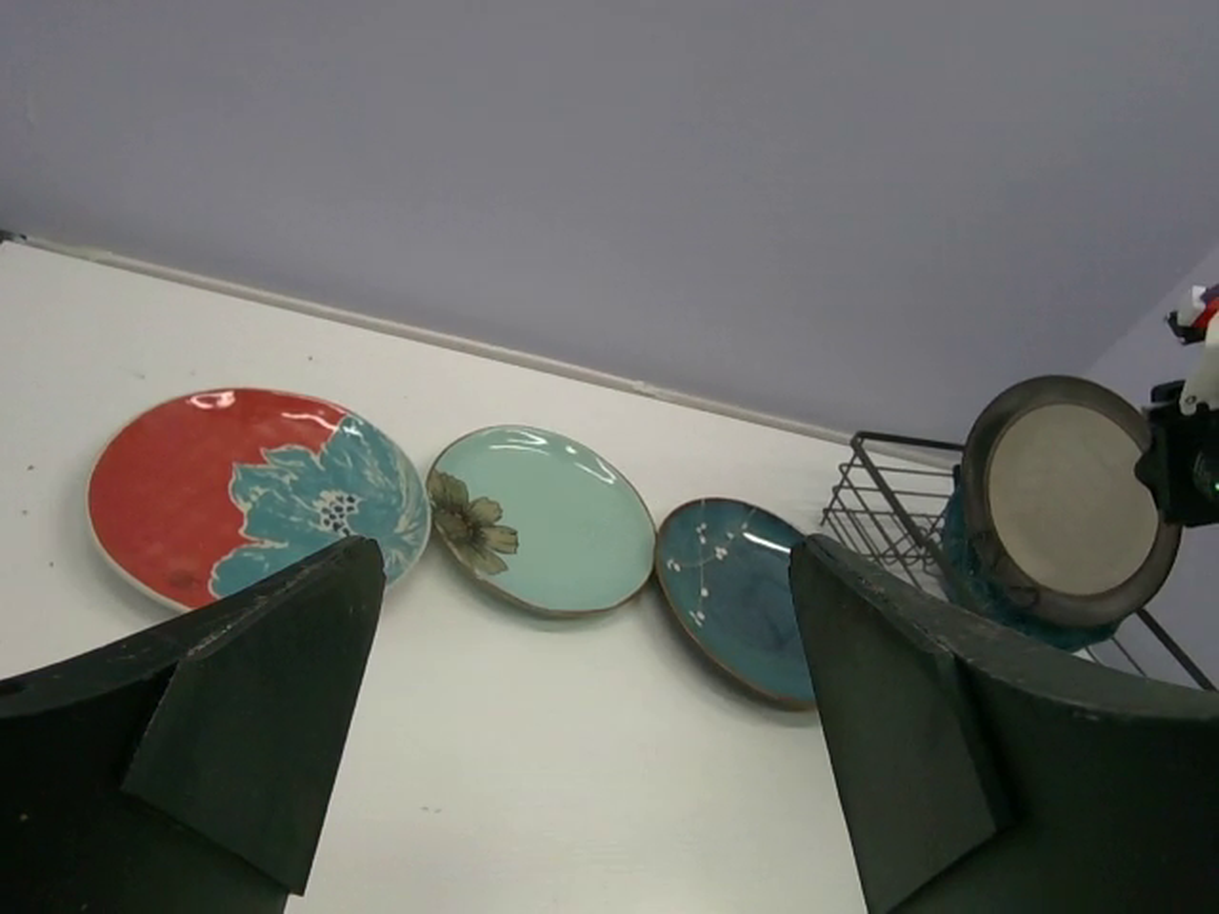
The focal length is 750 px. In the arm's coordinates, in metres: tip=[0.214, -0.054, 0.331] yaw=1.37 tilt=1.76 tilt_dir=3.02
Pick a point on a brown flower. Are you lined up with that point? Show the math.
Brown flower: pixel (467, 524)
Where the gripper would land if lowered straight down: below the picture
Gap right in the picture ≈ 0.014 m
Gap up in the picture ≈ 0.311 m
Picture right, in the arm's axes = (cos(yaw), sin(yaw)) = (cos(1.37), sin(1.37)) = (0.199, 0.980)
Picture up, in the arm's axes = (-sin(yaw), cos(yaw)) = (-0.980, 0.199)
Move = gap right * picture right + gap up * picture up = 0.014 * (0.199, 0.980) + 0.311 * (-0.980, 0.199) = (-0.302, 0.076) m
Target = tip + move = (0.214, -0.054) + (-0.302, 0.076) = (-0.088, 0.022) m
Distance to move = sqrt((-0.302)^2 + 0.076^2) = 0.311 m
Lined up (within 0.02 m)? 0.311 >= 0.02, so no
